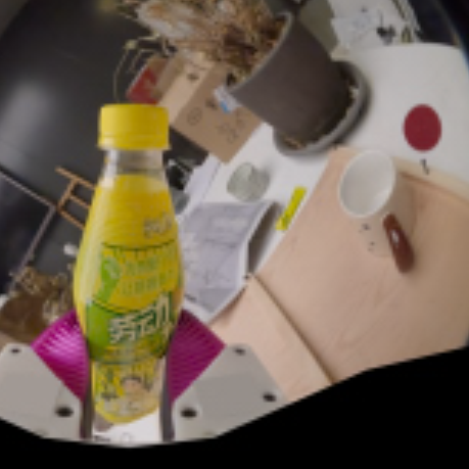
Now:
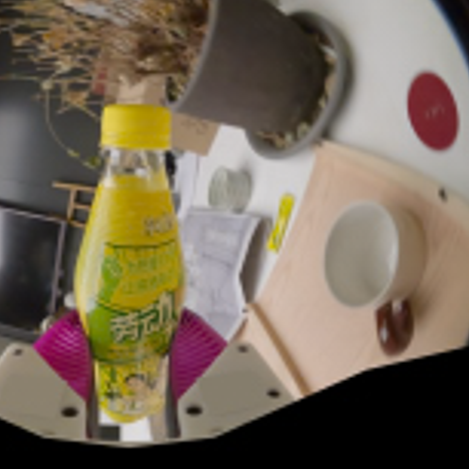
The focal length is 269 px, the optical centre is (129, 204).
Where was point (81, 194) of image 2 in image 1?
[79, 187]
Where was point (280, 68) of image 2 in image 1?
[318, 84]
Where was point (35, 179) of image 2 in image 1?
[41, 157]
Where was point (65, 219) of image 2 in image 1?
[56, 205]
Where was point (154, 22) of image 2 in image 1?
[241, 25]
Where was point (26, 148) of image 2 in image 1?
[43, 126]
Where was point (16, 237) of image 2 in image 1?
[3, 206]
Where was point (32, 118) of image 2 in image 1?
[59, 100]
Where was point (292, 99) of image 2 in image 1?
[321, 111]
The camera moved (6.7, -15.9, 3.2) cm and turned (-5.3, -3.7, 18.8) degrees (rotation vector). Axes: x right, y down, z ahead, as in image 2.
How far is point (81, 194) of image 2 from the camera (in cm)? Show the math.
Match in image 1: (79, 187)
Lens distortion: small
With the camera's turn undone = (79, 187) rotated by (5.3, 3.7, -18.8) degrees = (89, 177)
Shift in y = 177 - 194 = -17 px
Pixels from centre = 177 - 204 = -27 px
Depth = (focal length * move down - pixels from centre * move ahead) / shift = (269 * (-15.9) - (-27) * 3.2) / (-17) = (-4277.1 - (-86.4)) / (-17) = -4190.7 / (-17) = 246.5 cm
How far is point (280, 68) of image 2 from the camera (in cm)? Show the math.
Match in image 1: (318, 84)
Lens distortion: too large to triangulate
Depth by eye ≈ 25.3 cm
